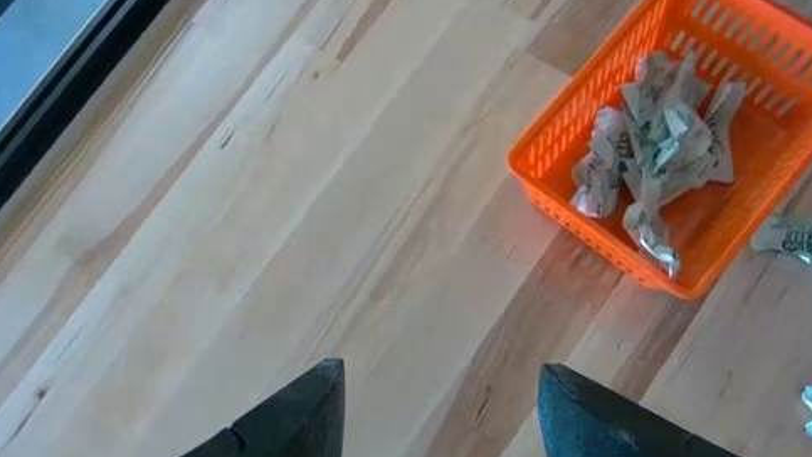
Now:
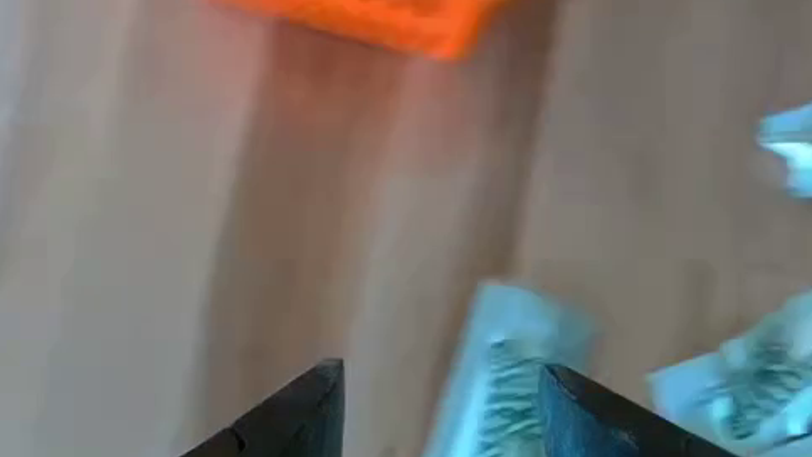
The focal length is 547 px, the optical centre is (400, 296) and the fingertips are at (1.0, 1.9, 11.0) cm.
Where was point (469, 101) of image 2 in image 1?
[648, 312]
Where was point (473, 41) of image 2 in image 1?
[660, 280]
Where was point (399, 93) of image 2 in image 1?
[611, 291]
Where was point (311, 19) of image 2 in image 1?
[577, 232]
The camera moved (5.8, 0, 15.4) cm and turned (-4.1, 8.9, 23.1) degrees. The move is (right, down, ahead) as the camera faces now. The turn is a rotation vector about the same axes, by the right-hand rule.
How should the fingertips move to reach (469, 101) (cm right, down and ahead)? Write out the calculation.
In image 1: (648, 312)
Lens distortion: small
Without the rotation = (648, 312) rotated by (4.1, -8.9, -23.1) degrees = (535, 196)
Disparity in y = 196 − 101 = 95 px
Pixels from centre = 196 − 296 = -100 px
Depth = (focal length × move down − pixels from centre × move ahead) / disparity = (547 × 0 − (-100) × 15.4) / 95 = (0 − (-1540)) / 95 = 1540 / 95 = 16.2 cm
Right of the camera = (x − centre x) × depth / focal length = (469 − 400) × 16.2 / 547 = 2.0 cm
Down from the camera = (y − centre y) × depth / focal length = (101 − 296) × 16.2 / 547 = -5.8 cm
Offset = (right, down, depth) − fingertips = (2.0, -5.8, 16.2) − (1.0, 1.9, 11.0) = (1.0, -7.7, 5.2) cm
Would closing now pinch that exact spot? no
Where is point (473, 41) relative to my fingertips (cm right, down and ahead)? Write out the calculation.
In image 1: (660, 280)
Lens distortion: small
Without the rotation = (660, 280) rotated by (4.1, -8.9, -23.1) degrees = (534, 164)
Disparity in y = 164 − 41 = 123 px
Pixels from centre = 164 − 296 = -132 px
Depth = (focal length × move down − pixels from centre × move ahead) / disparity = (547 × 0 − (-132) × 15.4) / 123 = (0 − (-2032.8)) / 123 = 2032.8 / 123 = 16.5 cm
Right of the camera = (x − centre x) × depth / focal length = (473 − 400) × 16.5 / 547 = 2.2 cm
Down from the camera = (y − centre y) × depth / focal length = (41 − 296) × 16.5 / 547 = -7.7 cm
Offset = (right, down, depth) − fingertips = (2.2, -7.7, 16.5) − (1.0, 1.9, 11.0) = (1.2, -9.6, 5.5) cm
Would closing now pinch that exact spot? no
